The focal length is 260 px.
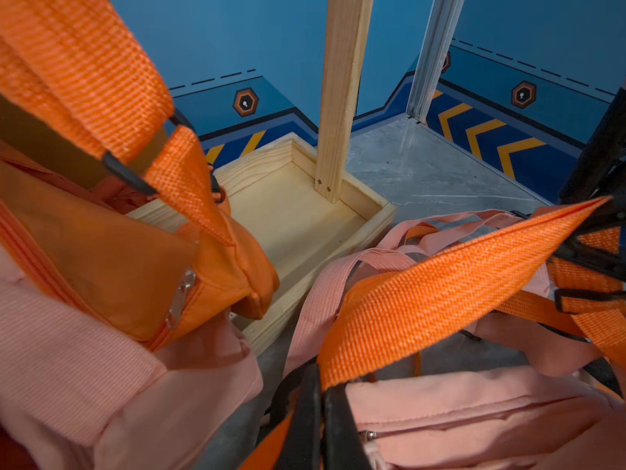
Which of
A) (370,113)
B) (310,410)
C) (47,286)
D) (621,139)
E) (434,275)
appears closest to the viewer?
(310,410)

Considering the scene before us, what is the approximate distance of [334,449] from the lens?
6.2 centimetres

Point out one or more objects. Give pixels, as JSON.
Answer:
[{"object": "strap", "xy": [443, 293]}]

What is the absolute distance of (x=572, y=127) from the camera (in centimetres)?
45.2

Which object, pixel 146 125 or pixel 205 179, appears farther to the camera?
pixel 205 179

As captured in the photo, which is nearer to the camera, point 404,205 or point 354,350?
point 354,350

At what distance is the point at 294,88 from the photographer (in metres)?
0.49

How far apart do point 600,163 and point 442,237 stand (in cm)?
18.8

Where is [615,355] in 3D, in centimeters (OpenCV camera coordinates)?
(16.9, 6.3, 14.1)

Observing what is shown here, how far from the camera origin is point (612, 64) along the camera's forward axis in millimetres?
385

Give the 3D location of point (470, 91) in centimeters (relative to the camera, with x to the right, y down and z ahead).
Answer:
(35.7, -30.3, 57.4)

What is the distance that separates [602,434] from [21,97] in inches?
13.95

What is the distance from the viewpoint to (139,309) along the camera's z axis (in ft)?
0.71

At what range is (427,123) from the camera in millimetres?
700

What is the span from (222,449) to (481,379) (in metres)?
0.25

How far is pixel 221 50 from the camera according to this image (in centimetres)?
38.6

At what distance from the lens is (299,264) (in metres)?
0.37

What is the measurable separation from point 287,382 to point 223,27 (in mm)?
428
